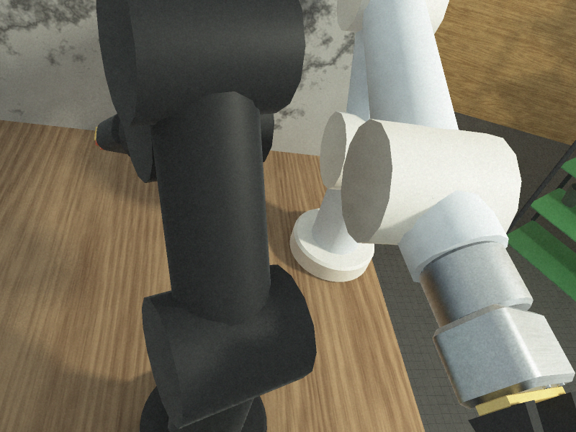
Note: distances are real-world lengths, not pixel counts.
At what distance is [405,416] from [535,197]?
1.69 m

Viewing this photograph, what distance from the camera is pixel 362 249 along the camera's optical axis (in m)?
0.73

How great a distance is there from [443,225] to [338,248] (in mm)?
367

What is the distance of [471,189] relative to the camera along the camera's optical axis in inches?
13.84

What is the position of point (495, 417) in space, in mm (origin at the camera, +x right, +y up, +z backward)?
(116, -113, -266)

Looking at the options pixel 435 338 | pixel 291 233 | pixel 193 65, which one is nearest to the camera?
pixel 193 65

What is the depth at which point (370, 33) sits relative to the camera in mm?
515

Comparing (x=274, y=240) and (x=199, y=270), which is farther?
(x=274, y=240)

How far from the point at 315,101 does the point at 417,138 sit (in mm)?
521

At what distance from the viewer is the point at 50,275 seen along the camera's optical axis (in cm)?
61.5

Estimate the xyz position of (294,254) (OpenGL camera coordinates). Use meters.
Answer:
(0.009, -0.059, -0.727)

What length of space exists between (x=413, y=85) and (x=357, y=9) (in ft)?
0.62

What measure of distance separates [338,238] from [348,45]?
32.8 cm

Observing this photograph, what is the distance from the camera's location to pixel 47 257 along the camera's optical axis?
2.077 ft

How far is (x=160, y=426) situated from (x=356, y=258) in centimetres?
36.1

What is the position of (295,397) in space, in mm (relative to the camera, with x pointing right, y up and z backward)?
(9, -220, -572)

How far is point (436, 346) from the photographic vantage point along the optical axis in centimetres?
31.1

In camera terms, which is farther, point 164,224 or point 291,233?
point 291,233

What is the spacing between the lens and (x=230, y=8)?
0.28 metres

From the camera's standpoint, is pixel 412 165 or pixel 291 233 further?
pixel 291 233

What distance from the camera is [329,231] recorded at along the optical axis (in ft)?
2.25

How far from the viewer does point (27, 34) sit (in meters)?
0.71

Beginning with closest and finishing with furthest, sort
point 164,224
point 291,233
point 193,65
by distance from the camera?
point 193,65, point 164,224, point 291,233
